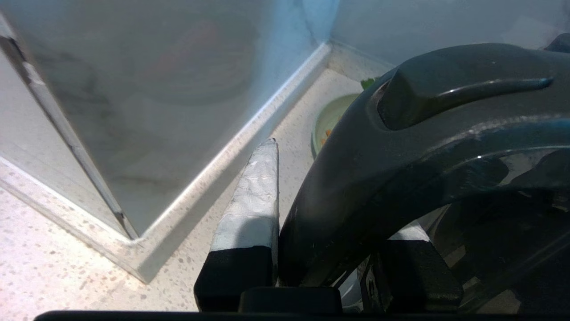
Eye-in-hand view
Euclidean distance the handle at (356, 187) to the point at (418, 33)	41.6 cm
Euclidean distance the point at (407, 50) to the point at (140, 121)	40.0 cm
Euclidean distance the point at (148, 158) to the point at (289, 83)	25.8 cm
